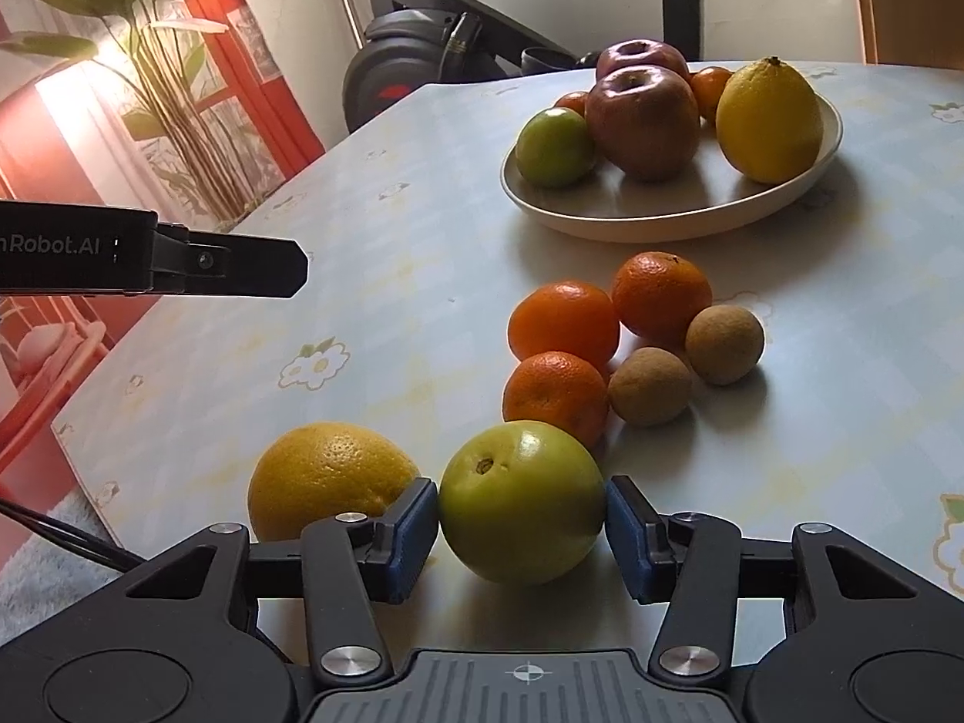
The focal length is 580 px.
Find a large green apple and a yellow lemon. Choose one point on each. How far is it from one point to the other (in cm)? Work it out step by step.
Large green apple: at (524, 502), depth: about 12.4 cm
Yellow lemon: at (768, 119), depth: about 23.4 cm
Offset across the image: about 18.2 cm
Depth offset = 23.4 - 12.4 = 11.0 cm
Straight-line distance = sqrt(offset across the image^2 + depth offset^2) = sqrt(18.2^2 + 11.0^2) = 21.3 cm
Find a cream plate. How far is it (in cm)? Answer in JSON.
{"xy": [712, 189], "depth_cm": 28.1}
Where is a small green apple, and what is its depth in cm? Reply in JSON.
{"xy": [554, 154], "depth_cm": 30.8}
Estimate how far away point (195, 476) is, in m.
0.26
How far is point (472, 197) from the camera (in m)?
0.37
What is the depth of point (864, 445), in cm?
15.8
